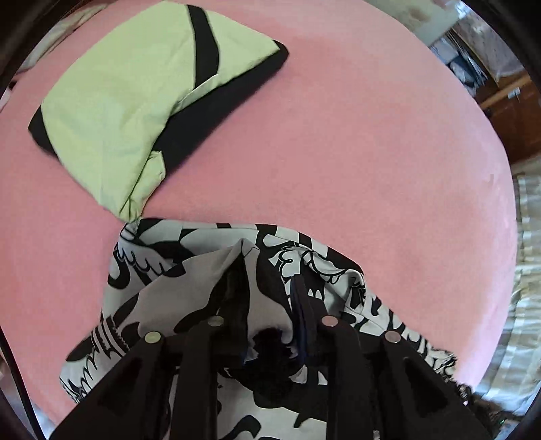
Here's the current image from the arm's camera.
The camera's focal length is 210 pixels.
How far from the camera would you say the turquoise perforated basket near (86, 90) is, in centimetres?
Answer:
I can't spot any turquoise perforated basket.
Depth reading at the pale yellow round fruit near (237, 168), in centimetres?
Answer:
No pale yellow round fruit in view, so I can't say.
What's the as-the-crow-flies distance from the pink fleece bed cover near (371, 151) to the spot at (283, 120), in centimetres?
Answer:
11.8 centimetres
